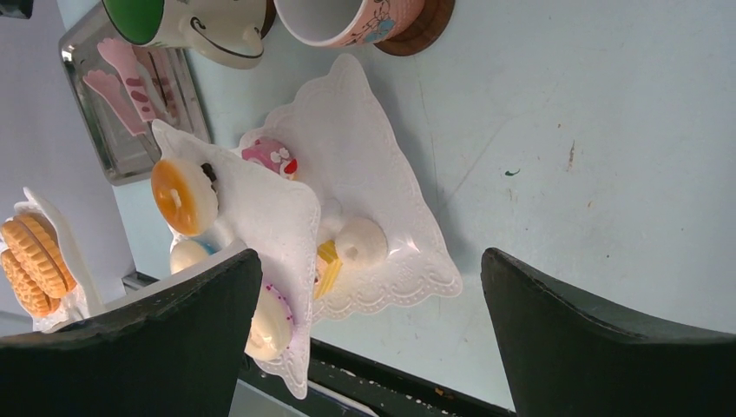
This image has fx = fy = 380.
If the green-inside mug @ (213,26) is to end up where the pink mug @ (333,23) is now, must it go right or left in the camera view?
Right
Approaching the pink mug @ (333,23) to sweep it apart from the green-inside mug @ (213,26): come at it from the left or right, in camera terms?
Left
